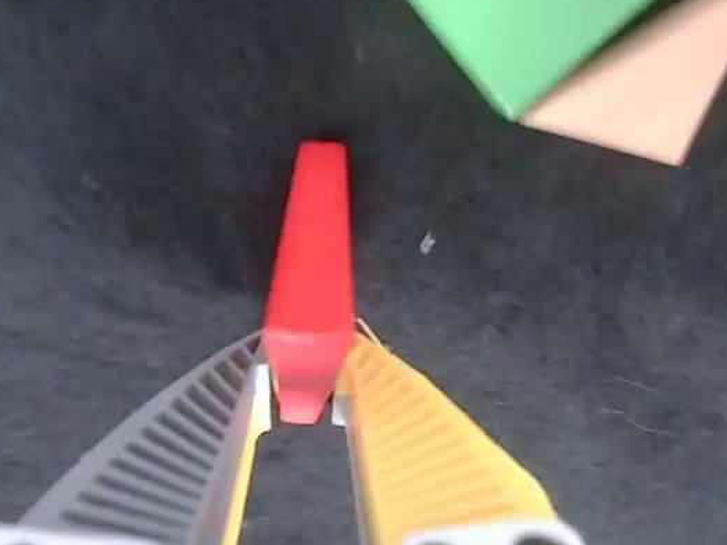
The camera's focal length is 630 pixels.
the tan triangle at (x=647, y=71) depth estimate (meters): 0.11
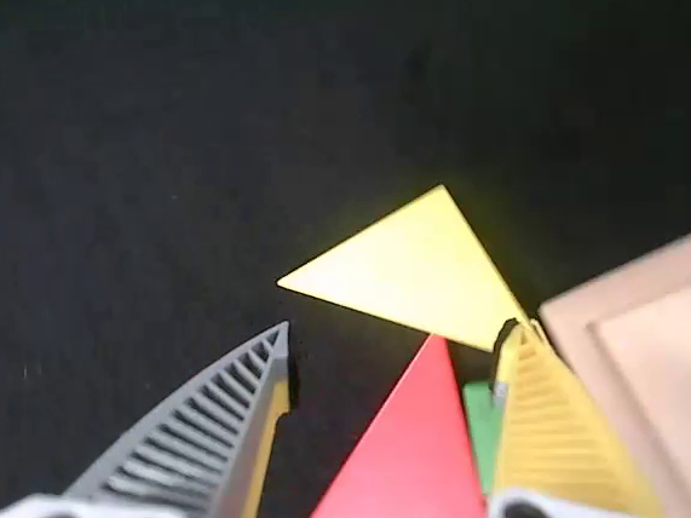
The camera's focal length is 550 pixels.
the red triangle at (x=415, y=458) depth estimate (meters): 0.19
